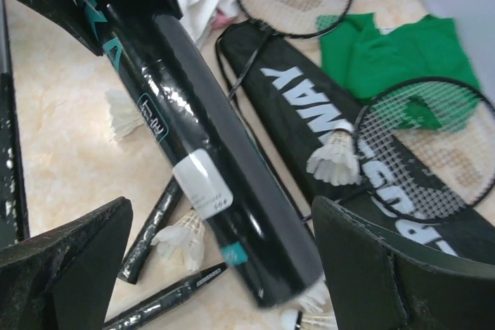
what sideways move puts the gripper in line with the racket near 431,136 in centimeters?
right 29.4 cm
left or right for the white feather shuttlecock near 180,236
left
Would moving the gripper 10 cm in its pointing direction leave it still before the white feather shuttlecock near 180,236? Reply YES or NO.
NO
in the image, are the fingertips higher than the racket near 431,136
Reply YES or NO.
NO
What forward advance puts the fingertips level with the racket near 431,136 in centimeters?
22.7 cm
